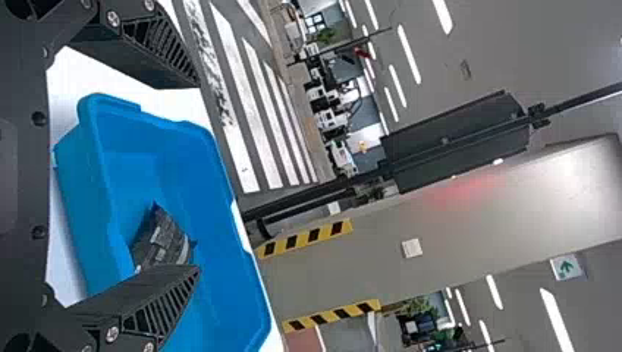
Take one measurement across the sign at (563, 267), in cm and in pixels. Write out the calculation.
True size ≈ 24.7 cm
Opposite edges: (553, 270), (580, 264)
Apparent size = √((580 − 553)² + (270 − 264)²) = 28 px
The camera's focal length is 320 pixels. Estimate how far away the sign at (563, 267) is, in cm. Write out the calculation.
Depth = focal length × true size ÷ apparent size = 320 × 24.7 ÷ 28 = 282.3 cm
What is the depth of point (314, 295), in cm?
248.0
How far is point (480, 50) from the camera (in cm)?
368.1
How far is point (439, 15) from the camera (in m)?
4.481
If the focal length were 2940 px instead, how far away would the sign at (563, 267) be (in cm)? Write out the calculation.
Depth = focal length × true size ÷ apparent size = 2940 × 24.7 ÷ 28 = 2593.5 cm
